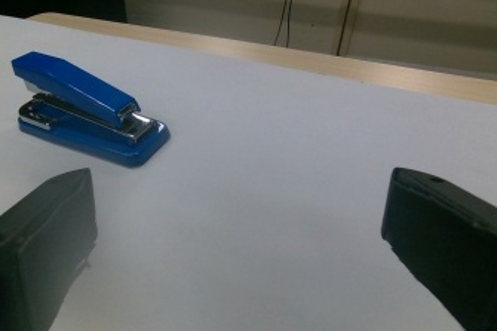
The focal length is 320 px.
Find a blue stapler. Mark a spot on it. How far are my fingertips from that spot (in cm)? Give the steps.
Where the fingertips would meet: at (235, 184), depth: about 11.2 cm
Blue stapler: at (80, 113), depth: about 25.0 cm
Forward = object depth - fingertip depth = 25.0 - 11.2 = 13.8 cm
Right of the fingertips: about -10.9 cm
Down from the fingertips: about -4.5 cm
Straight-line distance = sqrt(forward^2 + right^2 + down^2) = sqrt(13.8^2 + (-10.9)^2 + (-4.5)^2) = 18.2 cm
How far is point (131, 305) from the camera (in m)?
0.158
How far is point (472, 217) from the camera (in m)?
0.068
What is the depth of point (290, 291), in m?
0.160
